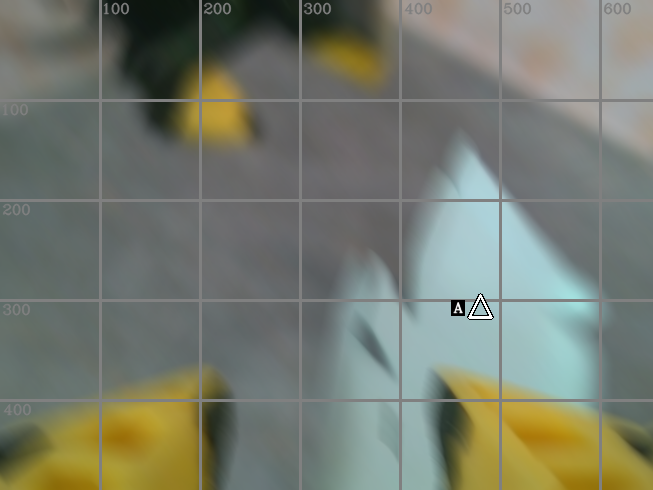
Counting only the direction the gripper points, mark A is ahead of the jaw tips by 21 cm.
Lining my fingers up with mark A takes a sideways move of 12 cm right.
